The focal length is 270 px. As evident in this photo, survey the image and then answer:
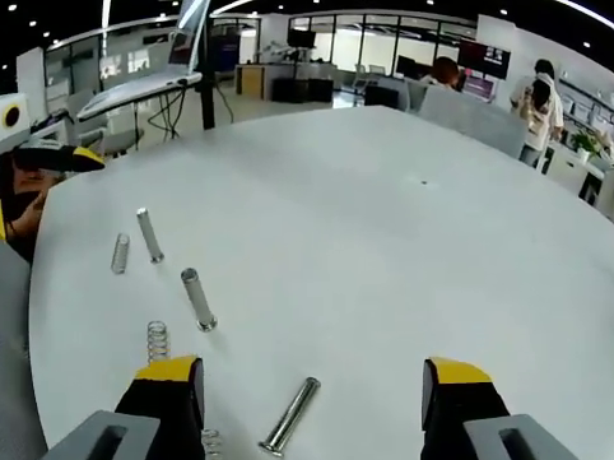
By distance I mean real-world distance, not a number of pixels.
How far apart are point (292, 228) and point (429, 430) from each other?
25.5 cm

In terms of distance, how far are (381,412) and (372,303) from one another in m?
0.097

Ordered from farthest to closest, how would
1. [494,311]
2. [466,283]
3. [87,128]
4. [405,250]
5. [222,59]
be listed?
[222,59]
[87,128]
[405,250]
[466,283]
[494,311]

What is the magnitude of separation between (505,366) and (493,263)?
0.487ft

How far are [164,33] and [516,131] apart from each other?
17.960ft

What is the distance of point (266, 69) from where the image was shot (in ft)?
14.530

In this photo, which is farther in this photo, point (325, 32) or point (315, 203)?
point (325, 32)

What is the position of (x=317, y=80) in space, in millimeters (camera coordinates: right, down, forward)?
(216, -2866, 4619)

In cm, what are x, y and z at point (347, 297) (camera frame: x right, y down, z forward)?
(3.5, 5.9, 22.9)

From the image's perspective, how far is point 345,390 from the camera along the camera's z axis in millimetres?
159

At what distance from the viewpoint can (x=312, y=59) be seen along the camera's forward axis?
15.821 feet

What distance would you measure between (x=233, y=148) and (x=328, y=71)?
523.2cm

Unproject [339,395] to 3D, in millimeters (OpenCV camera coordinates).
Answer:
(22, 111, 156)

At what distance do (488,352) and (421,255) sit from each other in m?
0.133

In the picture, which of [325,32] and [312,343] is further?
[325,32]

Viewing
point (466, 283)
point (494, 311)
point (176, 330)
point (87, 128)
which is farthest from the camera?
point (87, 128)

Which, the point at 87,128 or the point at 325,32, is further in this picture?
the point at 325,32

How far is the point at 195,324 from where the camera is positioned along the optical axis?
0.195 meters

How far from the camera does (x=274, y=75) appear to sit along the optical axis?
4550mm

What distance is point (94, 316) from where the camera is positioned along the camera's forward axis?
0.182 meters

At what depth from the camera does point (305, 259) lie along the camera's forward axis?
26.6 centimetres

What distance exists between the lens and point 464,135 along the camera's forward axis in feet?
2.897

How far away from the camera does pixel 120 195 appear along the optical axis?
358 millimetres
